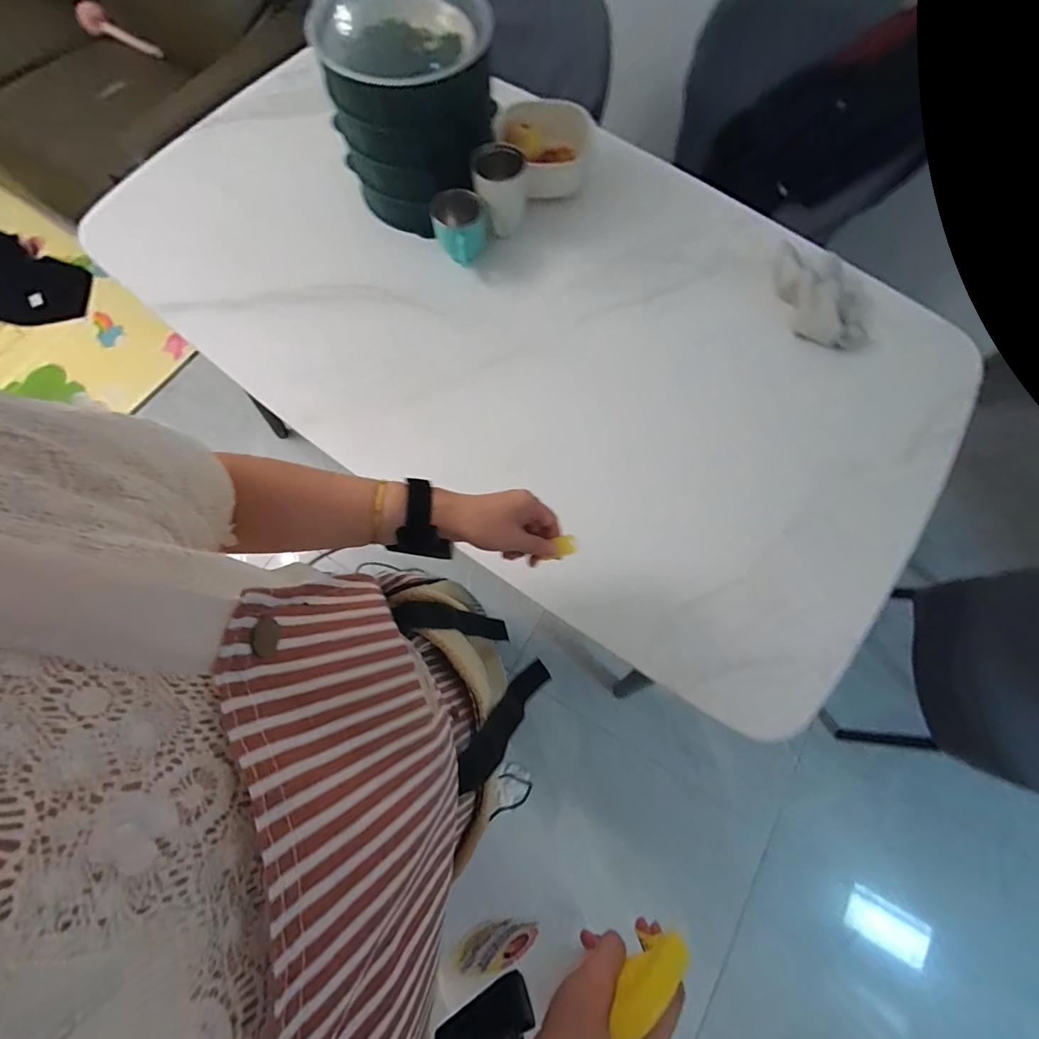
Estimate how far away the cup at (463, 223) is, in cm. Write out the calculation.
Endpoints: (462, 188), (462, 266)
Real span: about 12.0 cm
Span in the image = 266 - 188 = 78 px
Focal length: about 440 px
Depth = focal length * real span / span in the image = 440 * 12.0 / 78 = 67.7 cm
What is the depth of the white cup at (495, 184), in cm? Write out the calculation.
Endpoints: (500, 141), (500, 238)
Real span: about 15.0 cm
Span in the image = 238 - 141 = 97 px
Depth = focal length * real span / span in the image = 440 * 15.0 / 97 = 68.0 cm
